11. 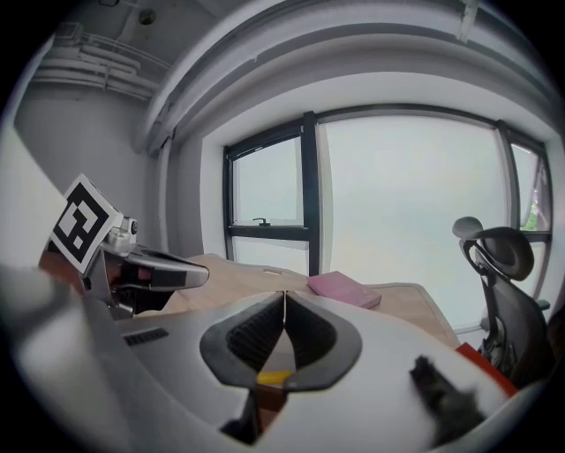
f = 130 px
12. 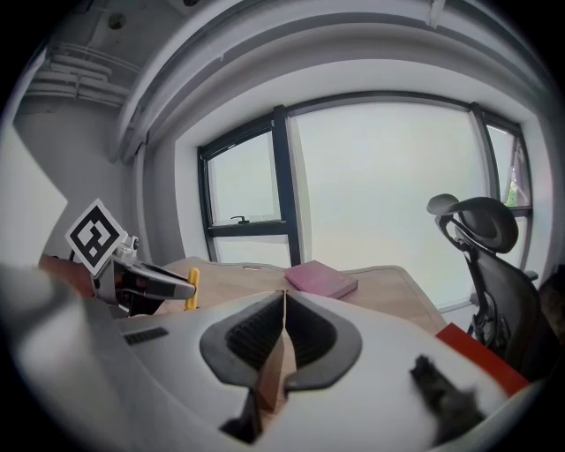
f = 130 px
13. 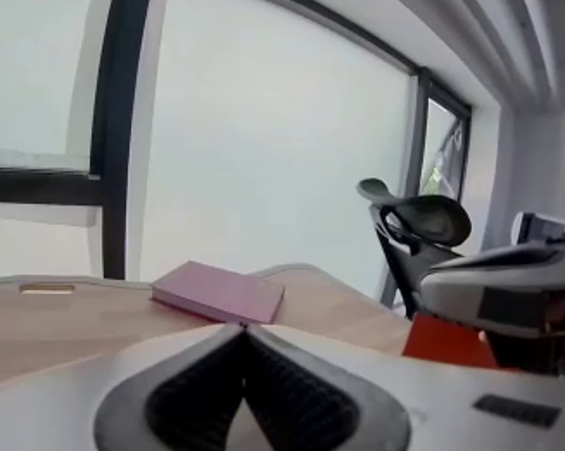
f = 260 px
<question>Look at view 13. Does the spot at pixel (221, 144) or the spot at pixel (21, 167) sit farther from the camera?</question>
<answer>the spot at pixel (221, 144)</answer>
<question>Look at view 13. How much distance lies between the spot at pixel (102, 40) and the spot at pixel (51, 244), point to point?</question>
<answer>approx. 68.7 centimetres</answer>
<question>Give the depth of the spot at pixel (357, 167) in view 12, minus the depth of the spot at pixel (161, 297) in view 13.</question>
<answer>31.9 centimetres</answer>
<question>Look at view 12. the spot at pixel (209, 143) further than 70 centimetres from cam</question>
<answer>yes</answer>
